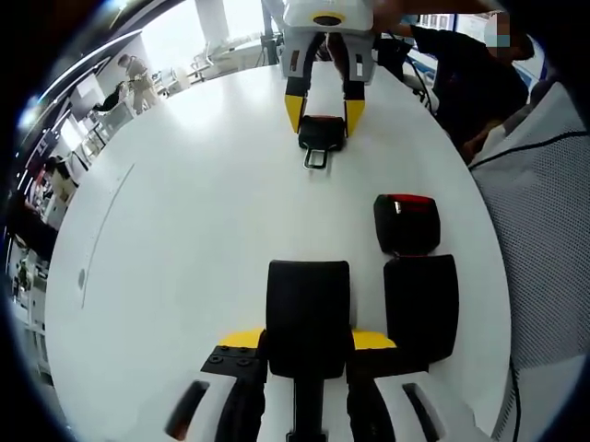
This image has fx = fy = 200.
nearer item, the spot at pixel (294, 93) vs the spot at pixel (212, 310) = the spot at pixel (212, 310)
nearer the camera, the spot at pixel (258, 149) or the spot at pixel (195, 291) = the spot at pixel (195, 291)
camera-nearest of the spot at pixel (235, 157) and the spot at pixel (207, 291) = the spot at pixel (207, 291)
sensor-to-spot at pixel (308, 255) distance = 15 cm
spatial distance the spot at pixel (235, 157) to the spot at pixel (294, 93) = 10 cm
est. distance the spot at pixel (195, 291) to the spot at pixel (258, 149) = 17 cm
